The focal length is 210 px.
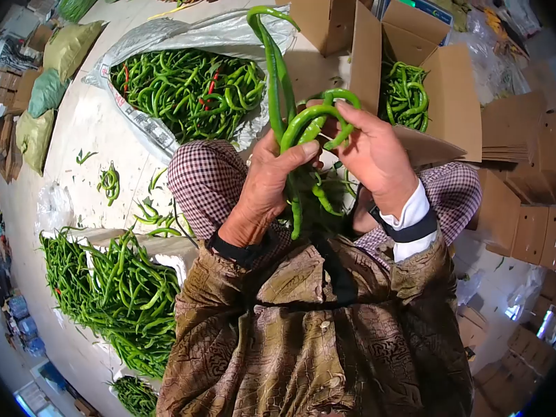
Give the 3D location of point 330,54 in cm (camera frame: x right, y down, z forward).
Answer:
(20.4, -57.6, 63.6)

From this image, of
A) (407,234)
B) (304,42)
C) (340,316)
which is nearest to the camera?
(407,234)

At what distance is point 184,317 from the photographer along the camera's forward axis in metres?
0.271

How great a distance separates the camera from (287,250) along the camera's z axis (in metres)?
0.440

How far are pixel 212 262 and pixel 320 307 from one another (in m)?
0.187

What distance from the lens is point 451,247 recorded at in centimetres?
59.2

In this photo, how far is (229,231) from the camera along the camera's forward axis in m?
0.278

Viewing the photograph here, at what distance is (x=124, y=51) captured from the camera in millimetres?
459

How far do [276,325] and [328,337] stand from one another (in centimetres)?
7.7

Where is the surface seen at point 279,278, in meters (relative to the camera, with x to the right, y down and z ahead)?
(0.003, 0.126, 0.369)

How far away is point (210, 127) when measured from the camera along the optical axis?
0.636 meters

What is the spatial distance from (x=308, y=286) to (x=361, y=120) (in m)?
0.255

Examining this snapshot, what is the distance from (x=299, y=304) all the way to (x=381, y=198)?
21.5cm

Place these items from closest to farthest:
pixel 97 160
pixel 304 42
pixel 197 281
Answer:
pixel 197 281
pixel 304 42
pixel 97 160

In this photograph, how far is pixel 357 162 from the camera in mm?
248

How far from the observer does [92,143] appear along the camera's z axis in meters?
0.808

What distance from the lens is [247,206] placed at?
0.263m

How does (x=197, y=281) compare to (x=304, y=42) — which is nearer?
(x=197, y=281)

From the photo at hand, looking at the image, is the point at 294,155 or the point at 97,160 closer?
the point at 294,155

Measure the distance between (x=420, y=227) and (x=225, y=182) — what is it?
0.276m

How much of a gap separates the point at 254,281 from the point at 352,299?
7.49 inches

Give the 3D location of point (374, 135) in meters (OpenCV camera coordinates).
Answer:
(0.102, -0.075, 0.199)
